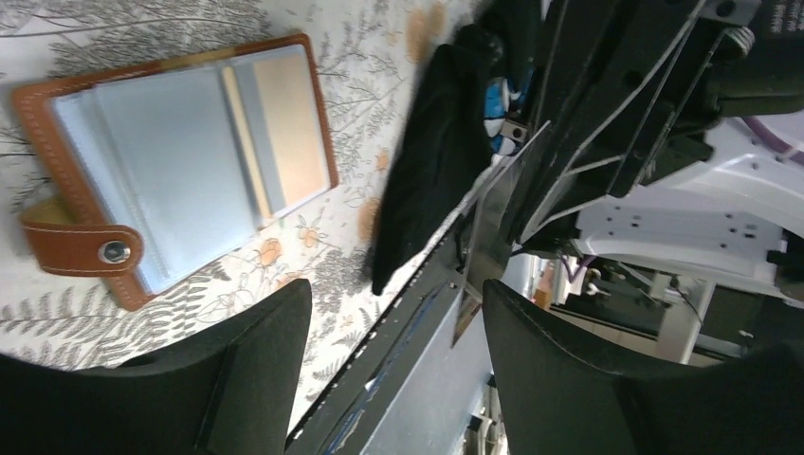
Suppose a half-photo thumbnail must exclude the snap strap at (81, 248). Which half, left or right, should it show?
right
Imagine looking back at the camera from the far side of the scene. Would the snap strap at (81, 248) be on your left or right compared to the beige-orange card at (289, 123)?
right
Is the gripper's right side, from the camera's view, the side facing the beige-orange card at (289, 123)?
no
Making a collage where they overlap and the real depth order is kept, which of the snap strap at (81, 248) or the beige-orange card at (289, 123) goes behind?
the beige-orange card
